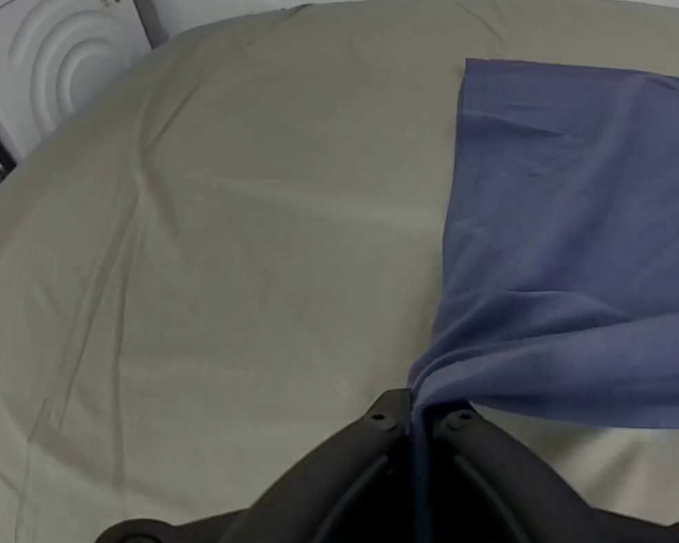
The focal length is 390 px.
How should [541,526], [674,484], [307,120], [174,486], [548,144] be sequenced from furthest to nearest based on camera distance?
[307,120] → [548,144] → [174,486] → [674,484] → [541,526]

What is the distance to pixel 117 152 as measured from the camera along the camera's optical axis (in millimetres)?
469

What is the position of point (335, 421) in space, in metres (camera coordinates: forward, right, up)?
(0.199, -0.005, -0.079)

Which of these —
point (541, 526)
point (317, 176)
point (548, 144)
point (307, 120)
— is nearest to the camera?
point (541, 526)

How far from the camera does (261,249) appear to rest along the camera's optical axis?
0.289 m

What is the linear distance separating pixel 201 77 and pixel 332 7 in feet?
1.220

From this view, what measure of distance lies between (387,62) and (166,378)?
44.2cm

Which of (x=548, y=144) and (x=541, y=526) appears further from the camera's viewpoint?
(x=548, y=144)

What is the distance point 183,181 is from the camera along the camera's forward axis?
1.234ft

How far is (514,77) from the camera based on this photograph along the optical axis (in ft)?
1.160

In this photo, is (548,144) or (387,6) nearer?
(548,144)

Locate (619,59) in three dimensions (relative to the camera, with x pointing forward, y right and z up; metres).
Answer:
(0.368, 0.361, 0.277)

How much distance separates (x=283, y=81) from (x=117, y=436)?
44.9 centimetres

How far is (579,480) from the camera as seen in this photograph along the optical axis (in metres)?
0.143

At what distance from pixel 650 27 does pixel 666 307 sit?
64.0cm

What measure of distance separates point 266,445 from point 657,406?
19.9 centimetres

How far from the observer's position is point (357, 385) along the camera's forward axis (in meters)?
0.208

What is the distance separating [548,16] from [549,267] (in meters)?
0.590

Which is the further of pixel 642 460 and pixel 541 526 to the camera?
pixel 642 460

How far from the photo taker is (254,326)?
0.249 meters

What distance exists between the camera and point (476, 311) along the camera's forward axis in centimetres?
20.1

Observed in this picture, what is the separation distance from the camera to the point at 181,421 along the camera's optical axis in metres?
0.219

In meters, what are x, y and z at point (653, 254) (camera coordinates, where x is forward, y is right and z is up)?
(0.188, 0.192, 0.005)
